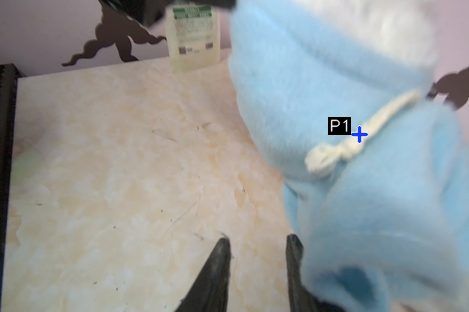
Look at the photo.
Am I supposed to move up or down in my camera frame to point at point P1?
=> It's up.
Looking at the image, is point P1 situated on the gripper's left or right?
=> Right for point P1.
